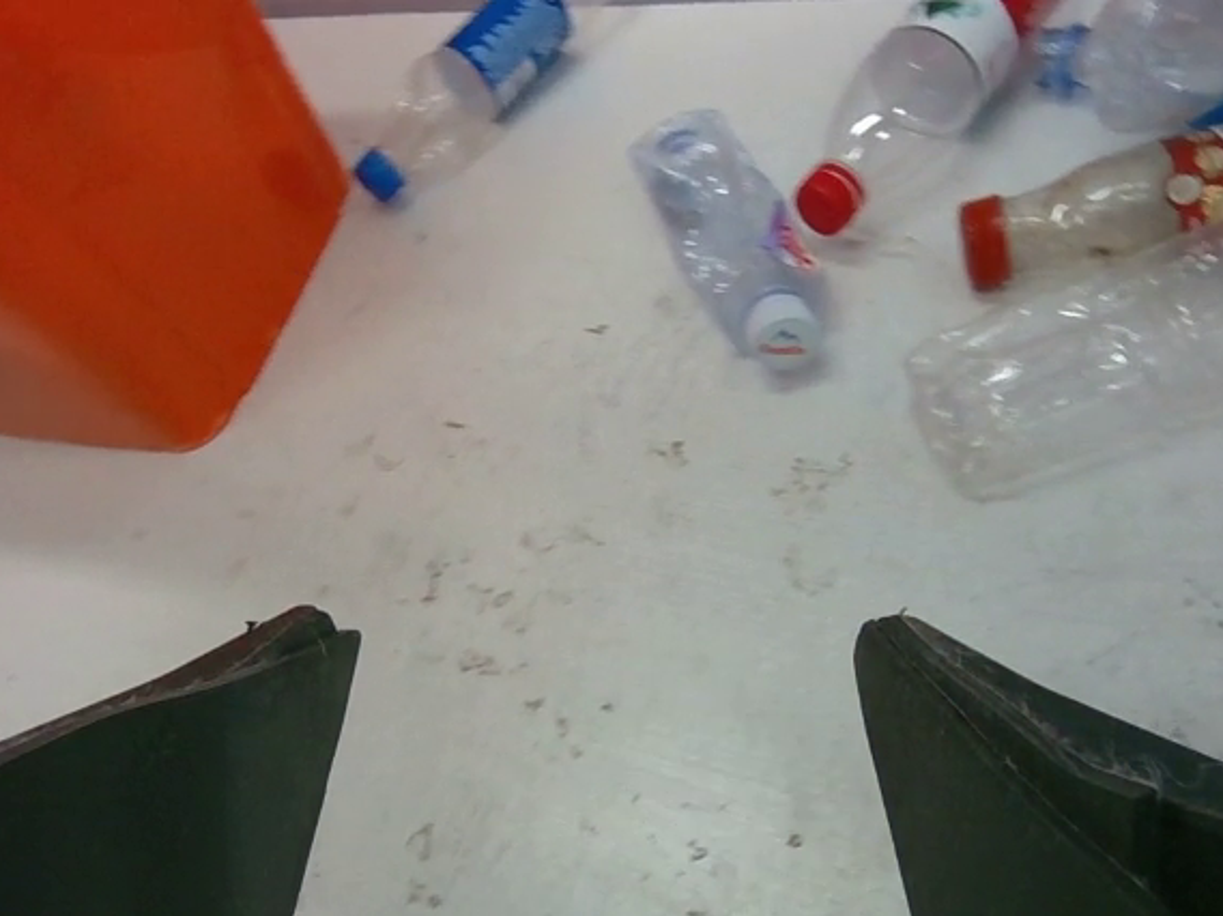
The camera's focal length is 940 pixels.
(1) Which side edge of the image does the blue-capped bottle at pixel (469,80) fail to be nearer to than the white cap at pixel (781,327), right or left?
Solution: right
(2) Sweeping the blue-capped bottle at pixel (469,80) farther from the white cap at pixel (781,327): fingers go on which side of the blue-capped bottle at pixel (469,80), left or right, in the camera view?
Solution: right
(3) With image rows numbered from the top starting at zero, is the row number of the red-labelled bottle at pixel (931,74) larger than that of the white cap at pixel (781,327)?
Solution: no
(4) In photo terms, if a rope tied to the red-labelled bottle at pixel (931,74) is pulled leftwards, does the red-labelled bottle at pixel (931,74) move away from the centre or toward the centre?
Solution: toward the centre
